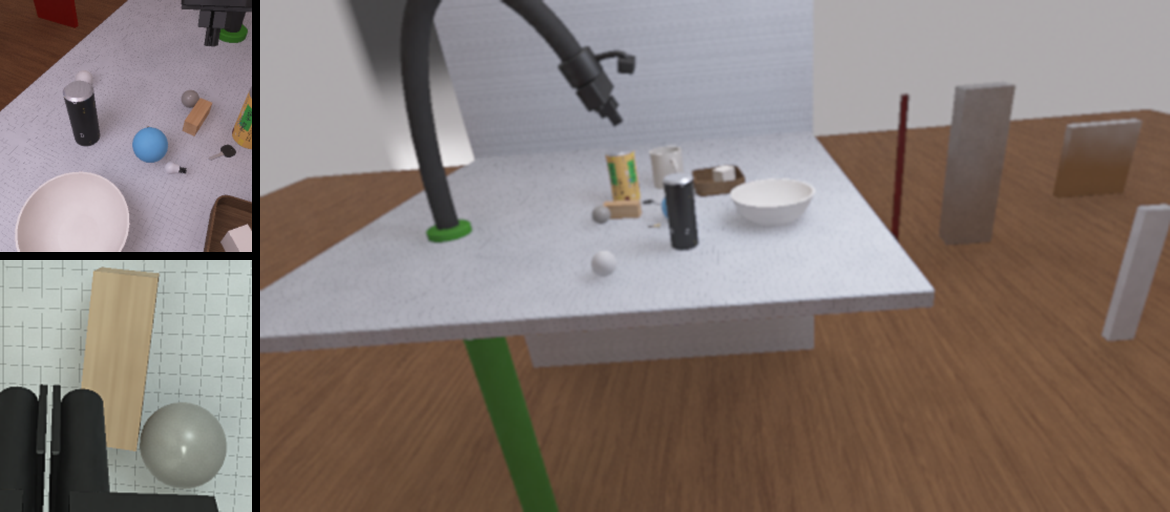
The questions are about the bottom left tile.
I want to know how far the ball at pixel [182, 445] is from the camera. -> approx. 27 cm
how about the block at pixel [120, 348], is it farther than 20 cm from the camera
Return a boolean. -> true
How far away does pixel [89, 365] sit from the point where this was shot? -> approx. 27 cm
